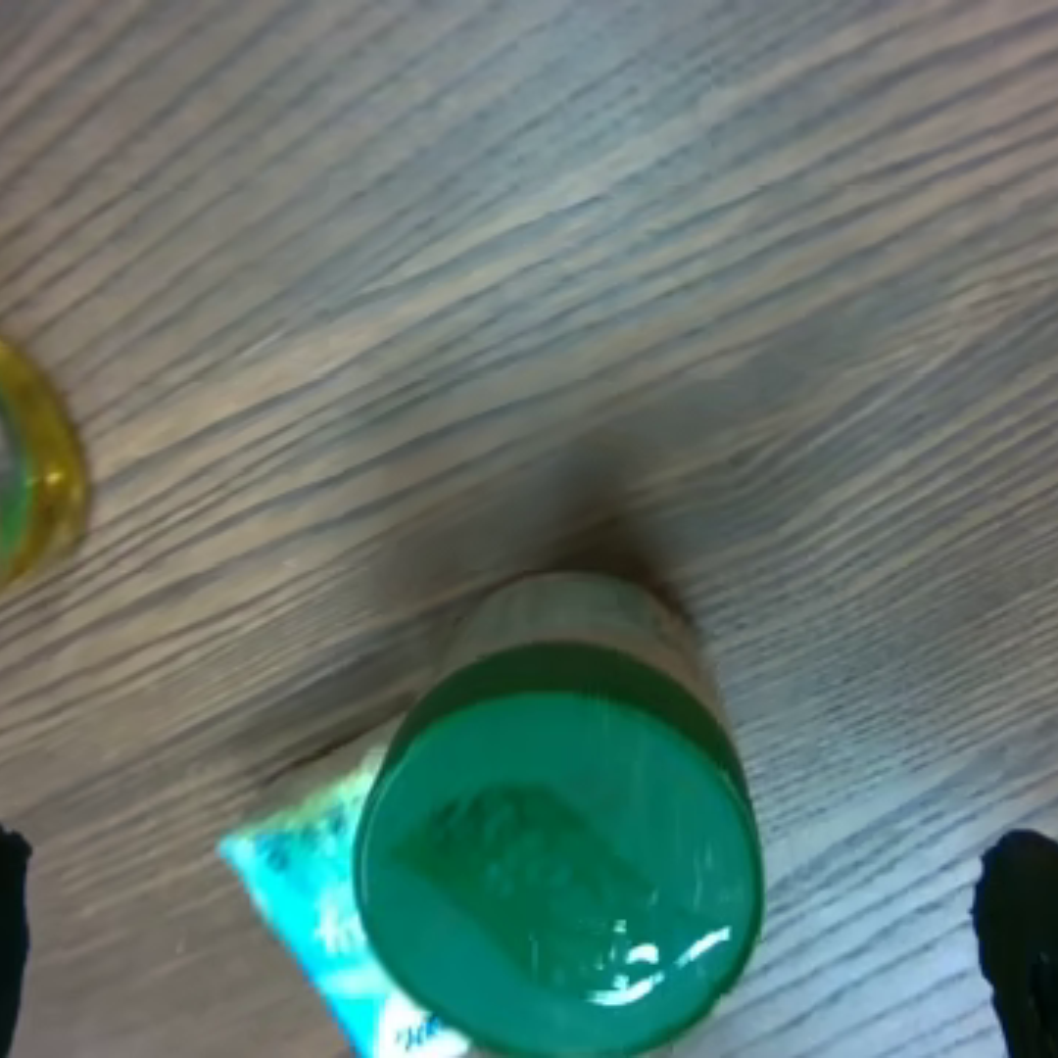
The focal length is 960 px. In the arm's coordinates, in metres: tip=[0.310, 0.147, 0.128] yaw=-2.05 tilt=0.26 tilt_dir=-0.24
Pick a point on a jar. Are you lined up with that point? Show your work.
Jar: at (556, 862)
Where the gripper would land: (546, 689)
Error right in the picture: about 0.002 m
Error up in the picture: about -0.026 m
Picture right, in the arm's axes = (cos(yaw), sin(yaw)) = (cos(-2.05), sin(-2.05)) = (-0.461, -0.887)
Picture up, in the arm's axes = (-sin(yaw), cos(yaw)) = (0.887, -0.461)
Move = error right * picture right + error up * picture up = 0.002 * (-0.461, -0.887) + (-0.026) * (0.887, -0.461) = (-0.024, 0.010) m
Target = tip + move = (0.310, 0.147) + (-0.024, 0.010) = (0.286, 0.157) m
Distance to move = sqrt((-0.024)^2 + 0.010^2) = 0.026 m
Lined up (within 0.02 m)? 0.026 >= 0.02, so no
